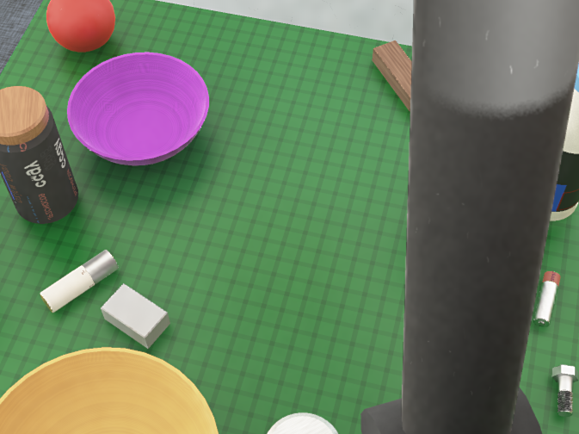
- What's the camera's distance to the surface at [508, 183]?
- The depth is 38.6 centimeters.
- What's the camera's distance to the jar located at [28, 153]?
- The depth is 78.0 centimeters.
- What's the camera's distance to the block located at [135, 315]?
- The depth is 79.1 centimeters.
- What's the camera's distance to the bowl located at [138, 108]?
- The depth is 94.4 centimeters.
- What's the camera's distance to the battery located at [79, 281]?
- The depth is 81.4 centimeters.
- What's the camera's distance to the surface at [286, 147]?
- The depth is 91.9 centimeters.
